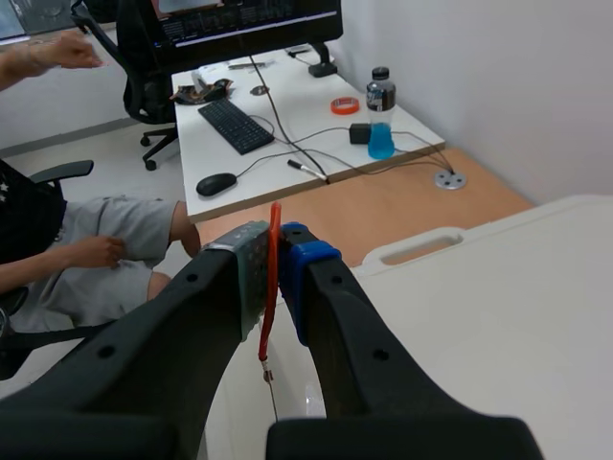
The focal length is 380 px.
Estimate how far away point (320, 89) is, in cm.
134.6
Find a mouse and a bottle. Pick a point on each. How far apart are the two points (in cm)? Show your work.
Mouse: pixel (215, 184), depth ≈ 93.7 cm
Bottle: pixel (381, 88), depth ≈ 84.6 cm
Offset across the image ≈ 44.8 cm
Depth offset = 93.7 − 84.6 = 9.1 cm
Distance = √(offset across the image² + depth offset²) = √(44.8² + 9.1²) = 45.7 cm
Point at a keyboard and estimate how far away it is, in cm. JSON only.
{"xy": [233, 124], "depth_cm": 119.1}
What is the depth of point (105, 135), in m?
2.991
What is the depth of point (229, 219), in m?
0.870
